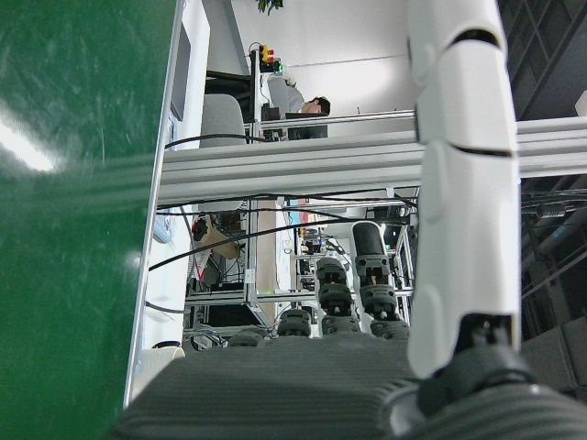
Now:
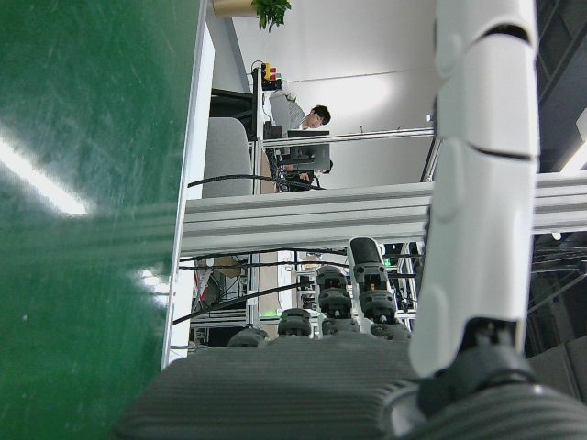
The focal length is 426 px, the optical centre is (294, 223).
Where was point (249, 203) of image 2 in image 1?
[242, 152]
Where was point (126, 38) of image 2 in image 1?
out of view
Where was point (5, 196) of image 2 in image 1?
out of view
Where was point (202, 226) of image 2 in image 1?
[199, 173]
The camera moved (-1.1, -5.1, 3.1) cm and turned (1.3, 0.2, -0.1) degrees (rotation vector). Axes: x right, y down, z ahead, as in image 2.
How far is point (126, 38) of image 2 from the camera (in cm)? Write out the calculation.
Match in image 1: out of view, so can't triangulate
Depth by eye ≈ 24.9 cm
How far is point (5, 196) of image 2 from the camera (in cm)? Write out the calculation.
Match in image 1: out of view, so can't triangulate
Depth by eye ≈ 14.9 cm
